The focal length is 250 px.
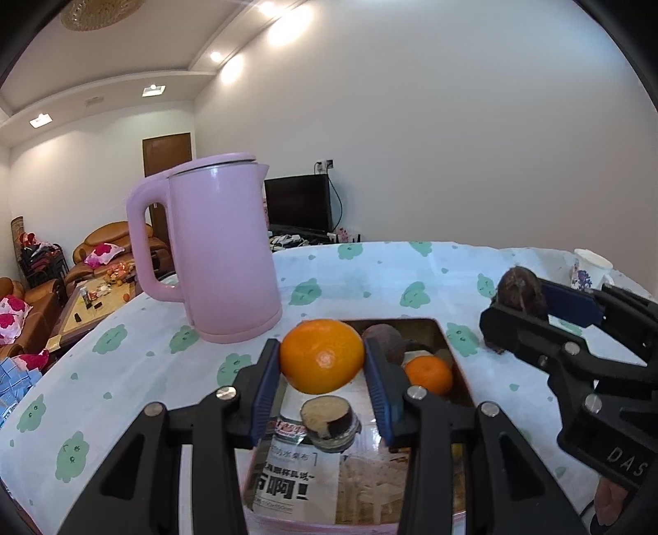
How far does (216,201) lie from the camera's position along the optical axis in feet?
0.823

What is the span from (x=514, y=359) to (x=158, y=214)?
438.1 centimetres

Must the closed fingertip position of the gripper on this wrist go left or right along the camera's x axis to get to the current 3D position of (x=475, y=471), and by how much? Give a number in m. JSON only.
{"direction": "right", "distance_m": 0.044}

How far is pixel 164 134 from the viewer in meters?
3.003

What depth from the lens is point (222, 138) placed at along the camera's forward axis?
2.716 m

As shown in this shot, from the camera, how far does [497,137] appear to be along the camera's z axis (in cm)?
92.1

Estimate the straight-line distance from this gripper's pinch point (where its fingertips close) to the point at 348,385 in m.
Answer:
0.121

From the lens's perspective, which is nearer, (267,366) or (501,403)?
(267,366)

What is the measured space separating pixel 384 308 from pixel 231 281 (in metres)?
0.218

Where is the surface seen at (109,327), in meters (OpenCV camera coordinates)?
(-0.322, 0.070, 0.274)

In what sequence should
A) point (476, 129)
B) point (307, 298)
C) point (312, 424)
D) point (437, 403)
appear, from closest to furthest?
1. point (437, 403)
2. point (312, 424)
3. point (307, 298)
4. point (476, 129)

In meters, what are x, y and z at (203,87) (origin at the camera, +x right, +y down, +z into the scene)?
(-1.887, -3.091, 2.765)

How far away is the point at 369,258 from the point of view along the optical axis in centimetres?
42.8

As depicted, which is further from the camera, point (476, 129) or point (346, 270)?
point (476, 129)

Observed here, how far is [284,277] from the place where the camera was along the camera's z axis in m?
0.428

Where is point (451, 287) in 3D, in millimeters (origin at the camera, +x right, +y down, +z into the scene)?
(220, 9, 388)

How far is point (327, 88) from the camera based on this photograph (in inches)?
59.24

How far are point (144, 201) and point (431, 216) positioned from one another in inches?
57.71

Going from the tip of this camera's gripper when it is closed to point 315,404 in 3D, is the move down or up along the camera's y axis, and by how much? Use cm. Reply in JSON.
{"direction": "down", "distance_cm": 5.3}

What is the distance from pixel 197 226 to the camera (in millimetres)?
254

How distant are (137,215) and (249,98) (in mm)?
2776

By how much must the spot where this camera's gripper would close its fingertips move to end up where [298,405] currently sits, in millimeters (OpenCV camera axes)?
(-21, 75, 72)

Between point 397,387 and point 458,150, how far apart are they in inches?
58.21

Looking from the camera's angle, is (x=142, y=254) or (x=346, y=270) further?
(x=346, y=270)

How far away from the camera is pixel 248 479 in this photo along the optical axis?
0.107 m

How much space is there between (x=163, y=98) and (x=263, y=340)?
459.3cm

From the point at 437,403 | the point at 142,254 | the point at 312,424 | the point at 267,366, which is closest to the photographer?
the point at 437,403
